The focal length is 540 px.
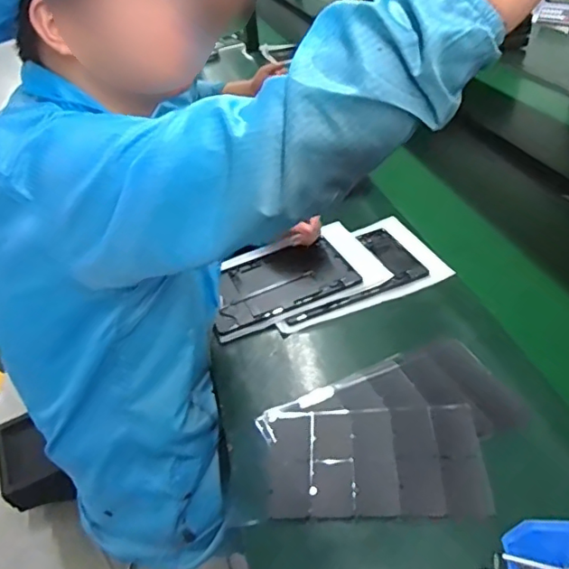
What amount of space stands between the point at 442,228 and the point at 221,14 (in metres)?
0.78

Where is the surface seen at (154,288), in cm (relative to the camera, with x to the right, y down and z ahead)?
(-14.7, 0.5, 61.1)

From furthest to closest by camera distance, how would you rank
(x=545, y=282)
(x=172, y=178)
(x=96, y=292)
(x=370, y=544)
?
(x=545, y=282)
(x=96, y=292)
(x=370, y=544)
(x=172, y=178)

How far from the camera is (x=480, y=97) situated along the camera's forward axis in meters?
1.76

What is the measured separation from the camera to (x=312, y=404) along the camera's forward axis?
664 mm

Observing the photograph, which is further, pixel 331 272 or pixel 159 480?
pixel 331 272

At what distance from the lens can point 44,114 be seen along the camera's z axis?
0.56m

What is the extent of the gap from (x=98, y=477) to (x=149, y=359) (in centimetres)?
21.9

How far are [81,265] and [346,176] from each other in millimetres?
302

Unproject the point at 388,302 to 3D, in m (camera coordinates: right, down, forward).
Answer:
(0.154, 0.026, 0.795)

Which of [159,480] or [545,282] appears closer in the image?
[159,480]

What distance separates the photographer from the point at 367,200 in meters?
1.02

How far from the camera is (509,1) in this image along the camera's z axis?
376 millimetres

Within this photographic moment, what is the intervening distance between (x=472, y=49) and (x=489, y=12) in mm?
25

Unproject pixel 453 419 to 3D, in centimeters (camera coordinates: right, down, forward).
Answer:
(19.3, 15.4, 61.4)

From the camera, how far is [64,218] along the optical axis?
532 millimetres

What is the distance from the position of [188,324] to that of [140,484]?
0.786ft

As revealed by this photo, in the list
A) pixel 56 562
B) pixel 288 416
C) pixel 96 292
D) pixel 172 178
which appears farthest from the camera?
pixel 56 562

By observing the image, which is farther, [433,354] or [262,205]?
[433,354]

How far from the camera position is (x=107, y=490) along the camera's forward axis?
74.9 centimetres

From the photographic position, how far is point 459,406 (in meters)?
0.63

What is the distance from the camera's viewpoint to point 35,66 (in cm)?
61.9

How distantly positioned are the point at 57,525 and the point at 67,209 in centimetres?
107.6
